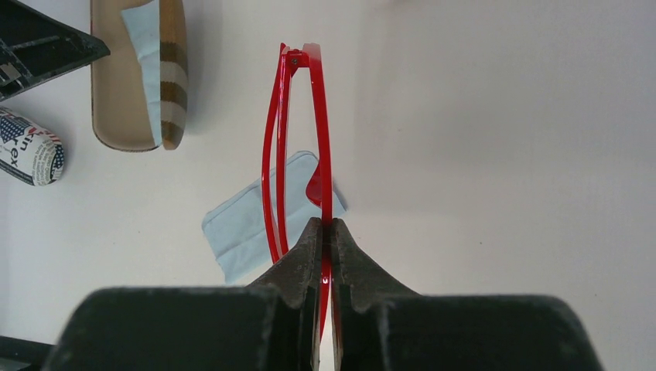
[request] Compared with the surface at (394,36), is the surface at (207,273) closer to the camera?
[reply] No.
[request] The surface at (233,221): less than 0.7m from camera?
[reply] Yes.
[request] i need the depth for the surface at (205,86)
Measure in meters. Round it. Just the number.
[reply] 0.33
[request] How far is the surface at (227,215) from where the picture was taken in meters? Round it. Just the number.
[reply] 0.32
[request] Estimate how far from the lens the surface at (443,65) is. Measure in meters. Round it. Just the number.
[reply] 0.26
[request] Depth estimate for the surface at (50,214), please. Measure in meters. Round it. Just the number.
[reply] 0.39
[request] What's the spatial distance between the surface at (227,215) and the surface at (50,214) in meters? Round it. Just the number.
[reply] 0.24
